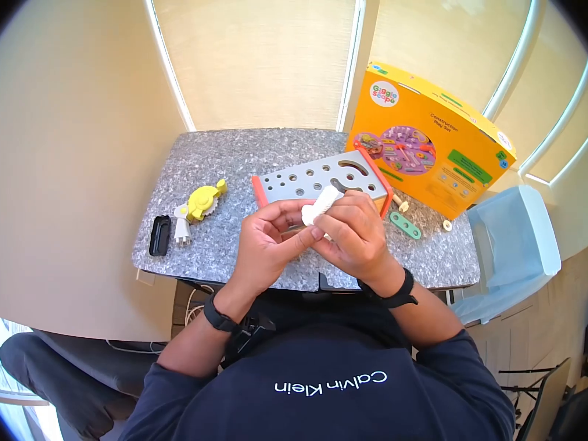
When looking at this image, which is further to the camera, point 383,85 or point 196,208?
point 196,208

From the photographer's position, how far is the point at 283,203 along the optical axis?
27.0cm

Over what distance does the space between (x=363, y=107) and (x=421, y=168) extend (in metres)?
0.21

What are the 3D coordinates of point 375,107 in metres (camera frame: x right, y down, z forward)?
(0.183, -0.254, 0.436)

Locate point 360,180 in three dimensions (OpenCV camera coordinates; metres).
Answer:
(0.127, -0.076, 0.414)

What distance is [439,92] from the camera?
340 mm

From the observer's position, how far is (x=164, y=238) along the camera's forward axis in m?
0.50

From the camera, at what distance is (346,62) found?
0.78 m

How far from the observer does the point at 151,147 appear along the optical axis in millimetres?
812

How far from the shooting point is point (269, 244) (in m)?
0.26

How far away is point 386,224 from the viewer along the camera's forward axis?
54.5 cm

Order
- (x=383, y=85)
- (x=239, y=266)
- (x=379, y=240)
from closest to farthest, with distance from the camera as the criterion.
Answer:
(x=379, y=240) → (x=239, y=266) → (x=383, y=85)

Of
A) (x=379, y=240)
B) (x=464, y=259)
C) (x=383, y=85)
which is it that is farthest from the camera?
(x=464, y=259)

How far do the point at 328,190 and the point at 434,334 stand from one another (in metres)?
0.29

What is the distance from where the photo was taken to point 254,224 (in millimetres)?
264

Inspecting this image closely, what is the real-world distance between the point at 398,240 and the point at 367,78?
389 millimetres

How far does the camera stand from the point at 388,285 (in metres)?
0.28

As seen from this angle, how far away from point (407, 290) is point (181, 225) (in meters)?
0.48

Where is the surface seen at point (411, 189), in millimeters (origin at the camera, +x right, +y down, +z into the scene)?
(334, -87, 574)

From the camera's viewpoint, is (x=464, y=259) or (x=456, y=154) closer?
(x=456, y=154)

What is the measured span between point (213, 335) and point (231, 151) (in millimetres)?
528

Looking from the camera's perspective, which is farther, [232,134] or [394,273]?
[232,134]

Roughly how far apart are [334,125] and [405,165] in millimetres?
685
